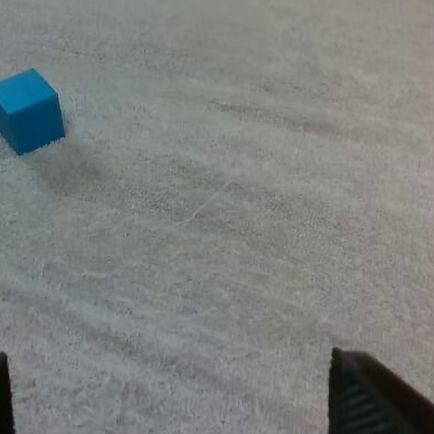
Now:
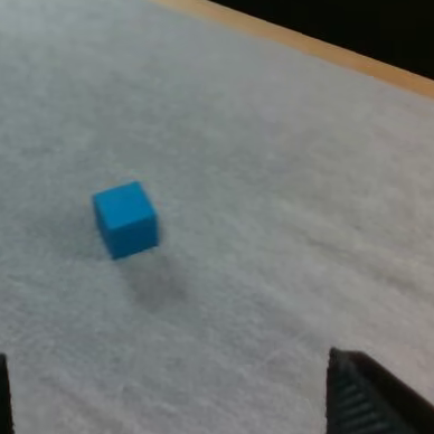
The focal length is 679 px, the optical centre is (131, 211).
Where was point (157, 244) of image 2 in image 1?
[64, 135]
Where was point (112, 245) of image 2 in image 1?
[15, 140]
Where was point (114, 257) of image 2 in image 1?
[19, 153]
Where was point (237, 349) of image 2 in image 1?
[162, 211]
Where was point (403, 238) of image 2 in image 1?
[314, 91]
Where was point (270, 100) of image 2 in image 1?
out of view
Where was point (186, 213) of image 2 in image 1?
[90, 103]
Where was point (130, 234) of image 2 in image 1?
[31, 120]
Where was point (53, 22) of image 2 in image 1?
out of view
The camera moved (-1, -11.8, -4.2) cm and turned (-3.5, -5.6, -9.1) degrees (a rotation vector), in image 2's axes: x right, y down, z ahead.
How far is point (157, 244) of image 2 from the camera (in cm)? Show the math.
Same point in image 1: (64, 135)
Lens distortion: small
With the camera's turn undone = (64, 135) rotated by (3.5, 5.6, 9.1) degrees = (146, 89)
Shift in y = 89 − 244 = -155 px
Pixels from centre = 89 − 211 = -122 px
Depth = (focal length × move down − pixels from centre × move ahead) / shift = (679 × (-11.8) − (-122) × (-4.2)) / (-155) = (-8012.2 − 512.4) / (-155) = -8524.6 / (-155) = 55.0 cm
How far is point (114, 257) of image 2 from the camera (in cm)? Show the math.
Same point in image 1: (19, 153)
Lens distortion: small
With the camera's turn undone = (19, 153) rotated by (3.5, 5.6, 9.1) degrees = (99, 100)
Shift in y = 100 − 257 = -157 px
Pixels from centre = 100 − 211 = -111 px
Depth = (focal length × move down − pixels from centre × move ahead) / shift = (679 × (-11.8) − (-111) × (-4.2)) / (-157) = (-8012.2 − 466.2) / (-157) = -8478.4 / (-157) = 54.0 cm
